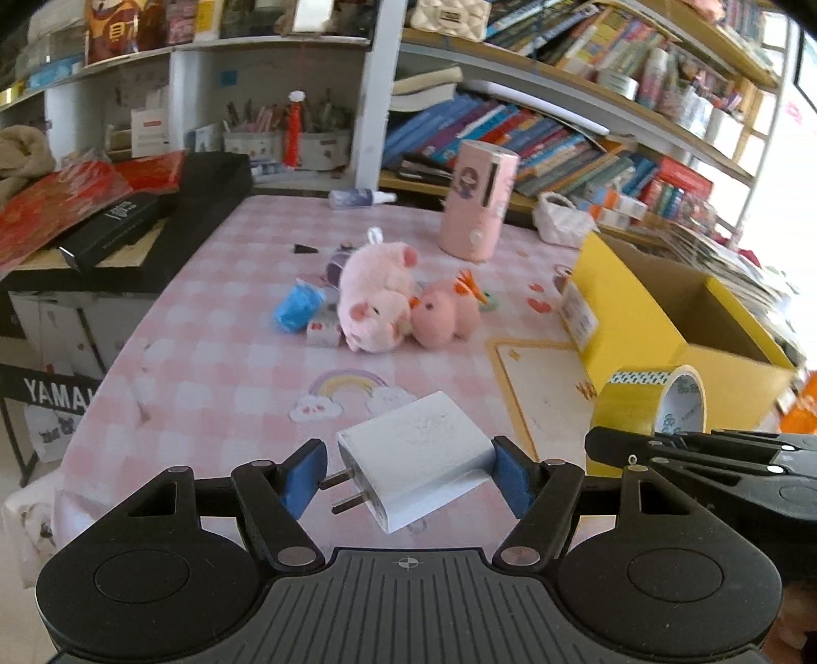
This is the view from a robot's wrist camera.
the white charger near column 416, row 460 → the blue packet near column 296, row 309 length (centimetres) = 24.8
the blue packet max extent (centimetres) = 4.9
lens-to-white charger distance (centimetres) = 12.7
